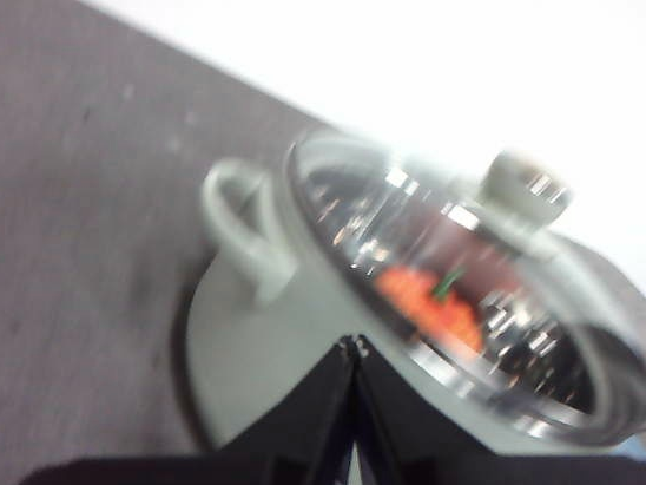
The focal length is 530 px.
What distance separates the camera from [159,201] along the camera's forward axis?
440mm

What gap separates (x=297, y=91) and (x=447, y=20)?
0.237 m

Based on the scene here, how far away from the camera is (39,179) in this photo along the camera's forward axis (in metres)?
0.386

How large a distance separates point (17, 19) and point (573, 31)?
2.413 ft

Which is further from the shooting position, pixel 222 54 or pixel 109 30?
pixel 222 54

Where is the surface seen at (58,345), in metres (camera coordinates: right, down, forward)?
(-0.139, 0.054, 0.292)

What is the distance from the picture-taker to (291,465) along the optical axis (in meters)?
0.067

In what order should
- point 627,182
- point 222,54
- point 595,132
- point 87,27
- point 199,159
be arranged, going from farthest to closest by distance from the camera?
1. point 627,182
2. point 595,132
3. point 222,54
4. point 87,27
5. point 199,159

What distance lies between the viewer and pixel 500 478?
0.053m

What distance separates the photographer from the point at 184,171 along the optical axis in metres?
0.497

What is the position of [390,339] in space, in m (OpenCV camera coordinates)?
(0.027, 0.038, 0.209)

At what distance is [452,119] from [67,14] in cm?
55.5

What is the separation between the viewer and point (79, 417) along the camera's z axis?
0.268 m

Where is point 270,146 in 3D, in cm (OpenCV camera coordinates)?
(-6.2, -11.3, 63.9)

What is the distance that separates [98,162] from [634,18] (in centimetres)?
79.9

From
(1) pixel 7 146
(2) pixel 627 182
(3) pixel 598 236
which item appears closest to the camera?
(1) pixel 7 146

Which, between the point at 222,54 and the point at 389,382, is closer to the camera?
the point at 389,382

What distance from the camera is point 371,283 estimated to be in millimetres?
219

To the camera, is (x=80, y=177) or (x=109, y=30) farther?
(x=109, y=30)

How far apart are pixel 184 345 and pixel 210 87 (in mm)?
438

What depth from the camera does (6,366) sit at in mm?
269

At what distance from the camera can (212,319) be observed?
0.283 m

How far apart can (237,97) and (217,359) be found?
507mm
